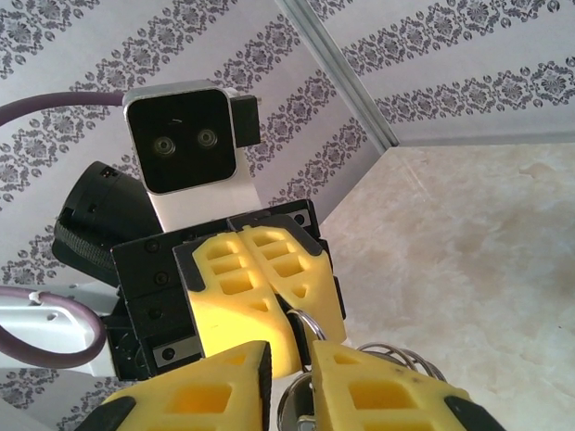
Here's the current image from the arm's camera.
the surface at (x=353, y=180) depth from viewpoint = 0.879 metres
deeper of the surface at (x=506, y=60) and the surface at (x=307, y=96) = the surface at (x=307, y=96)
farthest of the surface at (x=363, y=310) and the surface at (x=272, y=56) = the surface at (x=272, y=56)
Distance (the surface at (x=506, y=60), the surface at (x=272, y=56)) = 0.429 metres
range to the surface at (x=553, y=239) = 0.416 metres
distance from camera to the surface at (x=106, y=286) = 0.284 metres
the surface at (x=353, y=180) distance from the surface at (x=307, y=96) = 0.224 metres
